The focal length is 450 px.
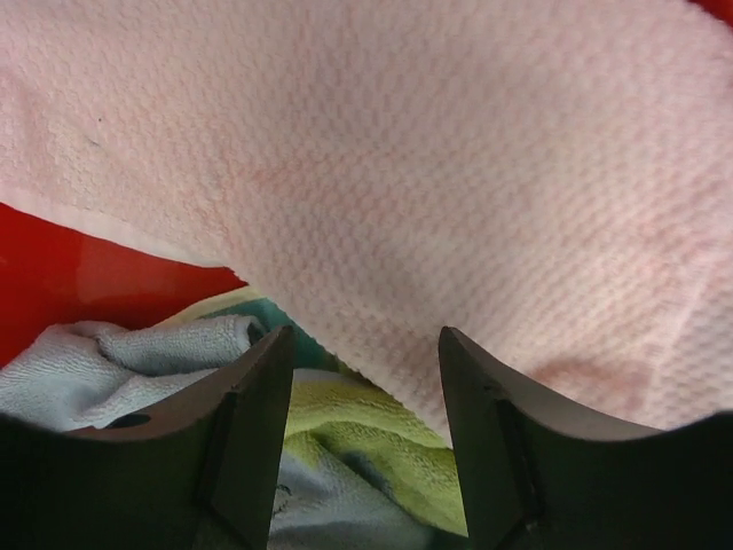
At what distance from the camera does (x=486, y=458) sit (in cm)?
9.3

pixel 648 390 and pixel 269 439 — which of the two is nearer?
pixel 269 439

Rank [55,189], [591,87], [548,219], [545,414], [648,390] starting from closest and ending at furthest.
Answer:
[545,414] → [591,87] → [548,219] → [648,390] → [55,189]

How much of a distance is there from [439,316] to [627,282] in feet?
0.196

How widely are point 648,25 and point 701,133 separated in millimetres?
32

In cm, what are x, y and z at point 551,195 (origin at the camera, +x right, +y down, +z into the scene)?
(5.2, -2.4, 12.9)

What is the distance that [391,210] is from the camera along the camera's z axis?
0.448 feet

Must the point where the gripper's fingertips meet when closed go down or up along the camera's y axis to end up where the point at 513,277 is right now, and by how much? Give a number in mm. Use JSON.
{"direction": "up", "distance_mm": 20}

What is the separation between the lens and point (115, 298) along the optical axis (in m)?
0.199

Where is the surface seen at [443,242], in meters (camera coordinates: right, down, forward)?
(0.022, -0.012, 0.138)

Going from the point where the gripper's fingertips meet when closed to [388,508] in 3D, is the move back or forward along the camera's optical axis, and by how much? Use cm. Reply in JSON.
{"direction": "forward", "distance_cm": 2.8}

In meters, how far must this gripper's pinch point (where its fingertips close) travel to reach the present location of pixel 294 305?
0.027

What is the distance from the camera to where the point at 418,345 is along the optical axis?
15.3 centimetres

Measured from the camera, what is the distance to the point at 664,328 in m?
0.144

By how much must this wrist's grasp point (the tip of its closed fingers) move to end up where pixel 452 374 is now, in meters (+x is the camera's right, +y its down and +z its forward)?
(0.025, 0.007, -0.021)

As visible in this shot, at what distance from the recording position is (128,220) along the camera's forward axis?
0.176 metres

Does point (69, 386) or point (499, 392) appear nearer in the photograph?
point (499, 392)

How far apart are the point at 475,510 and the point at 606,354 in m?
0.079

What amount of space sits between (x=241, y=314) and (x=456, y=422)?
0.098m

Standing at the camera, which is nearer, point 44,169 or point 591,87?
point 591,87

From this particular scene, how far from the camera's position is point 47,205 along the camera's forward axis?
0.179 meters

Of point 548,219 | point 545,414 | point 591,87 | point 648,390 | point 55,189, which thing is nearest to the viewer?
point 545,414

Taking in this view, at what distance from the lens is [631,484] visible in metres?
0.047

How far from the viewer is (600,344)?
151 mm

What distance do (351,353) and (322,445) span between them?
4.2 cm

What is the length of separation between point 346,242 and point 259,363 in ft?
0.163

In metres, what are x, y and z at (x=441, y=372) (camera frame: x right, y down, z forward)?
(0.024, 0.031, 0.151)
